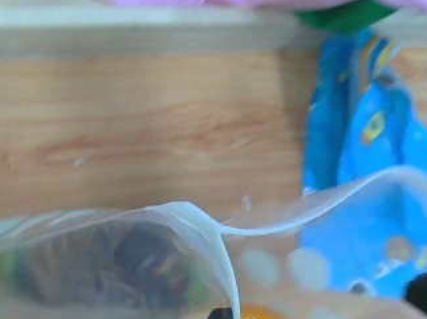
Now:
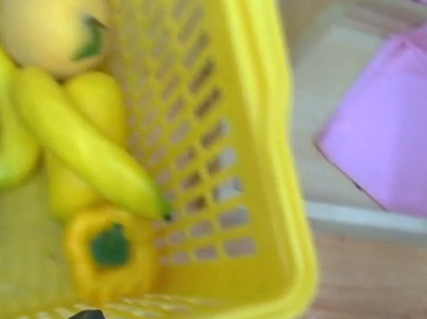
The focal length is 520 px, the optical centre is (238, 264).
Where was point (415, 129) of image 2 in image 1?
out of view
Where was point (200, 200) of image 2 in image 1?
out of view
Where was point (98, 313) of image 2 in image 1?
on the gripper
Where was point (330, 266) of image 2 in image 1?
[85, 96]
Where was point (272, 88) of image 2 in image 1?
out of view
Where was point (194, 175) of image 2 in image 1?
out of view
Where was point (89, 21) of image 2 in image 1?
out of view
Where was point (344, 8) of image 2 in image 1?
out of view
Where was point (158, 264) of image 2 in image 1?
out of view
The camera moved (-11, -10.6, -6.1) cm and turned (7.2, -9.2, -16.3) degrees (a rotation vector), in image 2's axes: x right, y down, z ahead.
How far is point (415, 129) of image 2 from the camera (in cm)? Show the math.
Match in image 1: out of view, so can't triangulate
Depth: about 55.2 cm
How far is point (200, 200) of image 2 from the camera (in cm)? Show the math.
Match in image 1: out of view, so can't triangulate
Depth: about 31.9 cm
